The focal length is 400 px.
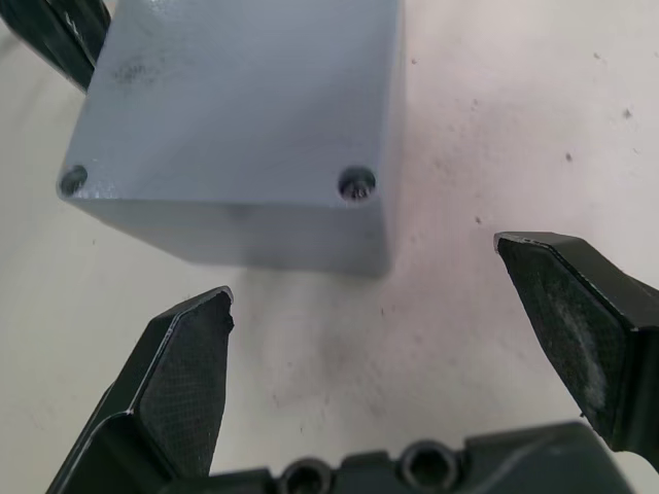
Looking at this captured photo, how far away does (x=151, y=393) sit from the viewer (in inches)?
2.61

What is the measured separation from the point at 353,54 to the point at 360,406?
0.309 ft

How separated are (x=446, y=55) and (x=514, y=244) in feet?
0.304

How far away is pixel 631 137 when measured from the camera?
0.136 m

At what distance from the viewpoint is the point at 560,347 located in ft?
0.262

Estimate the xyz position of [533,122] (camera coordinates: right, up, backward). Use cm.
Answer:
(7.2, 4.4, -14.1)

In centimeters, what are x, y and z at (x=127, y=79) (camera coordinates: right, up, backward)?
(-4.7, 3.9, -9.2)

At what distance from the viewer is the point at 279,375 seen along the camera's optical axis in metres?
0.122

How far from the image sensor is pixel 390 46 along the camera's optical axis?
0.088m

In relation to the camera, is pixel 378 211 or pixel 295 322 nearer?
pixel 378 211

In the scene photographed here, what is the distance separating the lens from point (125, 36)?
0.095 metres

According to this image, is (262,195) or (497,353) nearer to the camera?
(262,195)

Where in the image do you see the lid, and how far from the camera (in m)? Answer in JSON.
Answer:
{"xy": [241, 97], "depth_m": 0.087}

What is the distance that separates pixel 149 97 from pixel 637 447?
0.116m

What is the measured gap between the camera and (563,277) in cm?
7.5

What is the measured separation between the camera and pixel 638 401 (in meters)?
0.063

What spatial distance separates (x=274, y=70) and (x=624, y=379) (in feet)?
0.289

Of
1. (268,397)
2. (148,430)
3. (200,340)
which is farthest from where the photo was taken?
(268,397)
